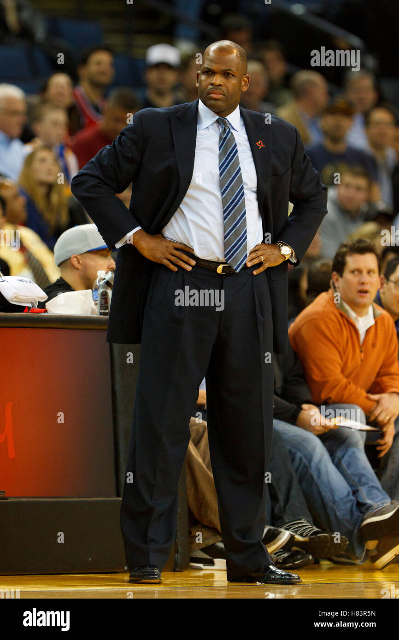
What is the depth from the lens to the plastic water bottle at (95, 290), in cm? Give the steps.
Edge pixels: (104, 270), (94, 304)
Real span across the line of sight ≈ 15.1 cm
Span in pixels = √((104 − 94)² + (304 − 270)²) = 35 px
Focal length ≈ 1810 px
Depth = focal length × real span / span in pixels = 1810 × 15.1 / 35 = 780.9 cm
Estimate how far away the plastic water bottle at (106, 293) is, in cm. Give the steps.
Edge pixels: (108, 271), (104, 315)
Real span across the line of sight ≈ 18.3 cm
Span in pixels = √((108 − 104)² + (315 − 271)²) = 44 px
Depth = focal length × real span / span in pixels = 1810 × 18.3 / 44 = 752.8 cm
